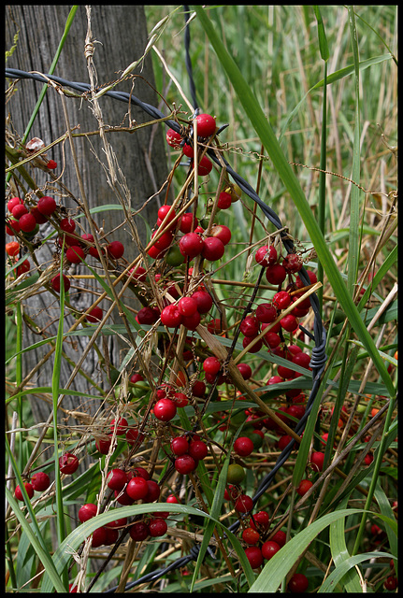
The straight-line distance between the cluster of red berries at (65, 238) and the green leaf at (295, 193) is 12.3 cm.
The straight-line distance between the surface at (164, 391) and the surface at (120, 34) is 25.8 cm.
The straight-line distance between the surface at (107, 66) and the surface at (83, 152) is 5.9 cm.
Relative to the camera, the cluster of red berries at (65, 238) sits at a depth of 33.2 cm.
